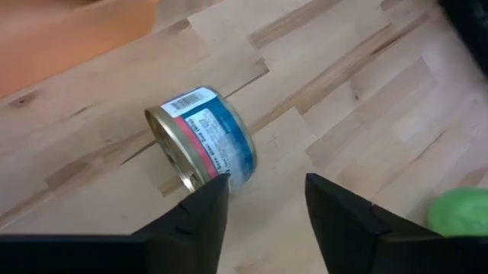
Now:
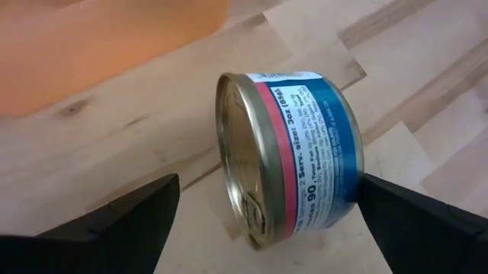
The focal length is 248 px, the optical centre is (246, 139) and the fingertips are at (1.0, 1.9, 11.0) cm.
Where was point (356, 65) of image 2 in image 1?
[262, 62]
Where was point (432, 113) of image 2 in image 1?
[317, 100]
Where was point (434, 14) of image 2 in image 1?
[325, 21]
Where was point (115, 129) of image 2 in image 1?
[64, 117]
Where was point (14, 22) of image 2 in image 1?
out of view
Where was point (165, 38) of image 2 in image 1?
[102, 40]
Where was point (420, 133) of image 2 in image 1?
[307, 114]
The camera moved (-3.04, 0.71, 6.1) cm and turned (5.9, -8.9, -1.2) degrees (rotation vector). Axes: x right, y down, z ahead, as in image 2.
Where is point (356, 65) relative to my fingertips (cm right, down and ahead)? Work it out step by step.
In image 1: (262, 62)
Lens distortion: small
Without the rotation = (262, 62) rotated by (-5.9, 8.9, 1.2) degrees = (302, 89)
Shift in x = 302 - 356 = -54 px
Pixels from centre = 302 - 246 = 56 px
Depth = (focal length * move right - pixels from centre * move ahead) / shift = (248 * (-3.04) - 56 * 6.1) / (-54) = (-753.92 - 341.6) / (-54) = -1095.52 / (-54) = 20.3 cm
Right of the camera ~ 9.2 cm
Down from the camera ~ -6.2 cm
From the fingertips = (right, down, depth) - fingertips = (9.2, -6.2, 20.3) - (1.0, 1.9, 11.0) = (8.2, -8.1, 9.3) cm
Would closing now pinch that exact spot? no
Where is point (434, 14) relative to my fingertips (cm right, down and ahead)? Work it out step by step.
In image 1: (325, 21)
Lens distortion: small
Without the rotation = (325, 21) rotated by (-5.9, 8.9, 1.2) degrees = (368, 47)
Shift in x = 368 - 434 = -66 px
Pixels from centre = 368 - 246 = 122 px
Depth = (focal length * move right - pixels from centre * move ahead) / shift = (248 * (-3.04) - 122 * 6.1) / (-66) = (-753.92 - 744.2) / (-66) = -1498.12 / (-66) = 22.7 cm
Right of the camera ~ 17.5 cm
Down from the camera ~ -11.7 cm
From the fingertips = (right, down, depth) - fingertips = (17.5, -11.7, 22.7) - (1.0, 1.9, 11.0) = (16.5, -13.6, 11.7) cm
Would closing now pinch that exact spot? no
